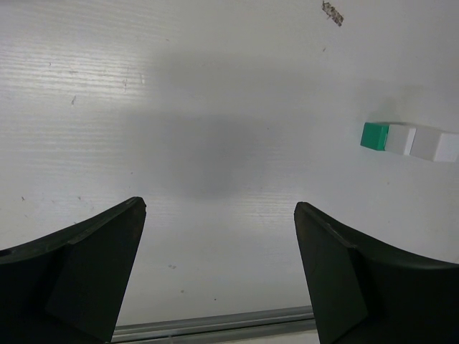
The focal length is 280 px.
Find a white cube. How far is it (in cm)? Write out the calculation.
Position in the image: (400, 135)
Edge pixels: (397, 152), (403, 124)
Size in the image = √((403 - 397)² + (152 - 124)²) = 29 px
Real size ≈ 3.1 cm
Depth = focal length · real size / size in the image = 280 · 3.1 / 29 = 29.9 cm
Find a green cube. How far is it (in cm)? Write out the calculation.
Position in the image: (375, 132)
Edge pixels: (371, 148), (377, 123)
Size in the image = √((377 - 371)² + (148 - 123)²) = 26 px
Real size ≈ 3.0 cm
Depth = focal length · real size / size in the image = 280 · 3.0 / 26 = 32.3 cm
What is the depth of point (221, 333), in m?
0.39
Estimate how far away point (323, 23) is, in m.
0.30
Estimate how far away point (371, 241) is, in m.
0.09
